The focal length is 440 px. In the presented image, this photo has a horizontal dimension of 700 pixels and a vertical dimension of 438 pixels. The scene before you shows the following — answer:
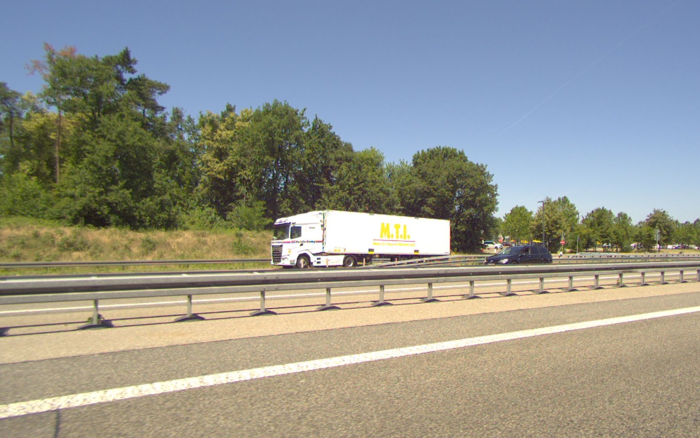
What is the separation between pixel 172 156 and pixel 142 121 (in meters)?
31.5

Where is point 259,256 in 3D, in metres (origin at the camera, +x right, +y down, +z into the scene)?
(-6.89, 2.79, 33.54)

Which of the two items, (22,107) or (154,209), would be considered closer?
(154,209)

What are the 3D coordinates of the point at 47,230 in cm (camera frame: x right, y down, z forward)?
(-2139, 79, 3126)

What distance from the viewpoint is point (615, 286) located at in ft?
41.6

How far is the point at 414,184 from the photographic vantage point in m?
57.5

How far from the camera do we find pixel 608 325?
280 inches

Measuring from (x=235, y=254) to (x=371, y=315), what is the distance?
26.4 metres

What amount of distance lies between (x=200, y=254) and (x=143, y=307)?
26819 millimetres

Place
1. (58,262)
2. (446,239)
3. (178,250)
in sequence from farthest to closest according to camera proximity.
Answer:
1. (446,239)
2. (178,250)
3. (58,262)

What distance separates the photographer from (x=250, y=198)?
5342 centimetres

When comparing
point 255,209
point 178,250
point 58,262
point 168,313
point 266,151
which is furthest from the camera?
point 266,151

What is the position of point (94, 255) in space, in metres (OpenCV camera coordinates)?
(-17.42, 2.43, 30.08)

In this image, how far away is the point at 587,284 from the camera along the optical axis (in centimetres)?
1325

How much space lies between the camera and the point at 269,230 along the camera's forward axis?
1660 inches

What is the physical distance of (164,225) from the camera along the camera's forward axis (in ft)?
147

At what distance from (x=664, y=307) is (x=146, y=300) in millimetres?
11021

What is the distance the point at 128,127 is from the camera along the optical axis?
4143 cm

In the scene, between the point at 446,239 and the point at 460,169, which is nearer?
the point at 446,239

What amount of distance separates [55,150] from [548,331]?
5577cm

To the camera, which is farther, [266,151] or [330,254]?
[266,151]

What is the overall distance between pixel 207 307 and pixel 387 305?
349cm

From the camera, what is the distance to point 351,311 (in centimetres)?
793
